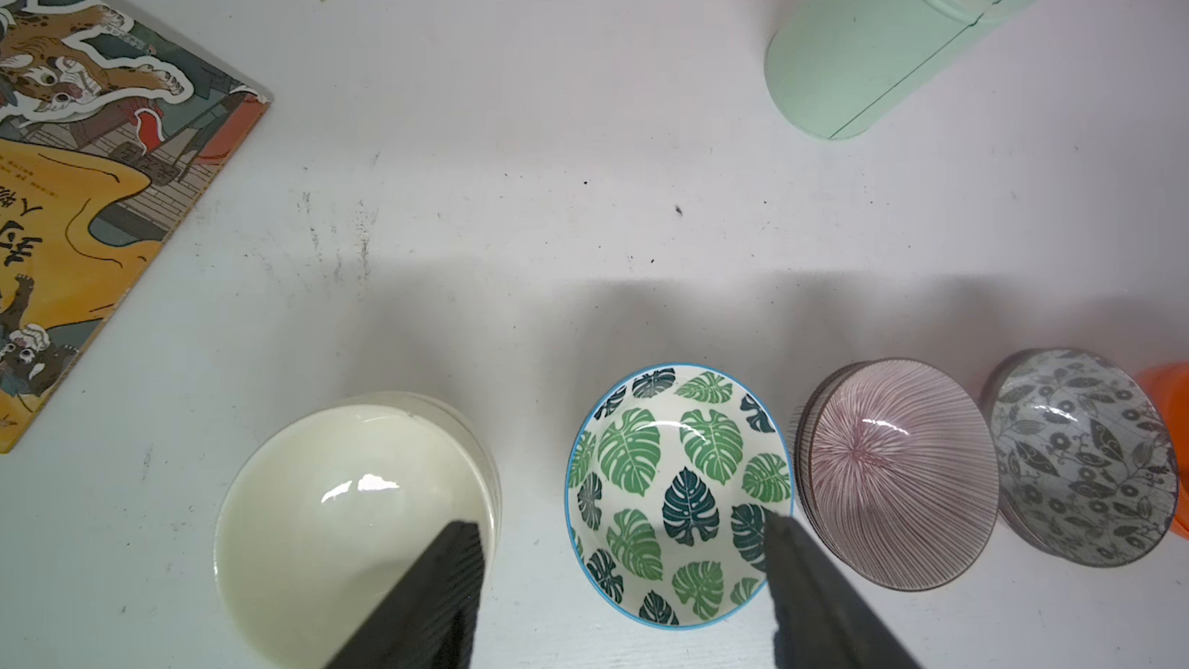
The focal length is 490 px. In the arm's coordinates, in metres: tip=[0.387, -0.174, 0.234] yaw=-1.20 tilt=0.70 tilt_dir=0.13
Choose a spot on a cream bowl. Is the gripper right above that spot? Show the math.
Cream bowl: pixel (355, 528)
Where the gripper would land: (555, 427)
Offset right in the picture ≈ -0.102 m
Offset up in the picture ≈ -0.041 m
Picture right, in the arm's axes = (cos(yaw), sin(yaw)) = (cos(-1.20), sin(-1.20)) = (0.362, -0.932)
Picture up, in the arm's axes = (-sin(yaw), cos(yaw)) = (0.932, 0.362)
Move = offset right × picture right + offset up × picture up = -0.102 × (0.362, -0.932) + (-0.041) × (0.932, 0.362) = (-0.075, 0.080) m
Target = tip + move = (0.387, -0.174) + (-0.075, 0.080) = (0.312, -0.094) m
Length of the move = √((-0.075)² + 0.080²) = 0.110 m
Lined up (within 0.02 m)? 0.110 ≥ 0.02, so no
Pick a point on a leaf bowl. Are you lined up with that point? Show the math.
Leaf bowl: pixel (679, 492)
Where the gripper would land: (555, 427)
Offset right in the picture ≈ 0.074 m
Offset up in the picture ≈ -0.034 m
Picture right, in the arm's axes = (cos(yaw), sin(yaw)) = (cos(-1.20), sin(-1.20)) = (0.362, -0.932)
Picture up, in the arm's axes = (-sin(yaw), cos(yaw)) = (0.932, 0.362)
Move = offset right × picture right + offset up × picture up = 0.074 × (0.362, -0.932) + (-0.034) × (0.932, 0.362) = (-0.005, -0.081) m
Target = tip + move = (0.387, -0.174) + (-0.005, -0.081) = (0.382, -0.255) m
Length of the move = √((-0.005)² + (-0.081)²) = 0.081 m
Lined up (within 0.02 m)? 0.081 ≥ 0.02, so no
